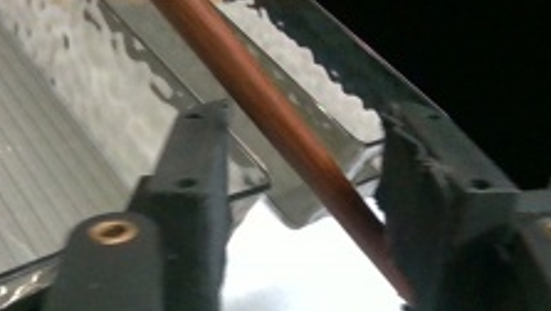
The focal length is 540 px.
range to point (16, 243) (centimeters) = 23.8
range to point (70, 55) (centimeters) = 31.3
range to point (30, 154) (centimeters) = 28.0
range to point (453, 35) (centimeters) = 109.3
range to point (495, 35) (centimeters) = 104.8
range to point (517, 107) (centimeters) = 105.2
